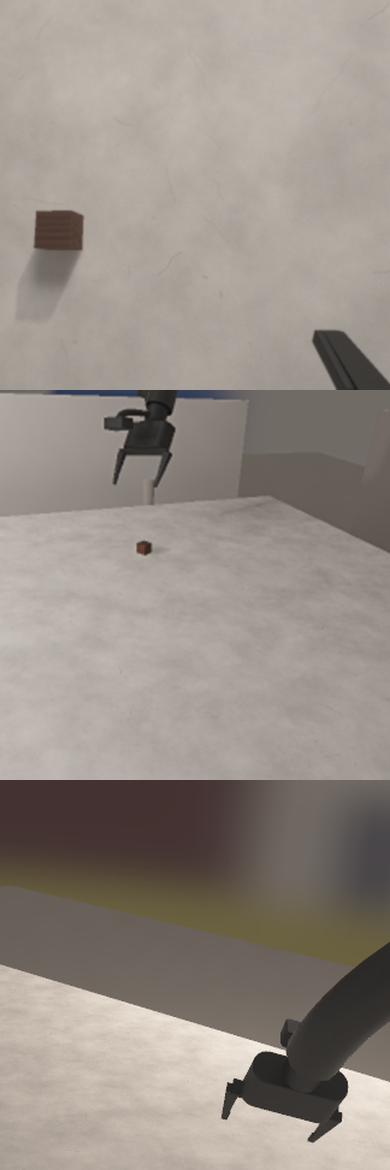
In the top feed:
The block left of the gripper? Answer yes or no.

Yes

How far must the end effector move forward until its tips are level with the block? I need it in centimeters.

11.4

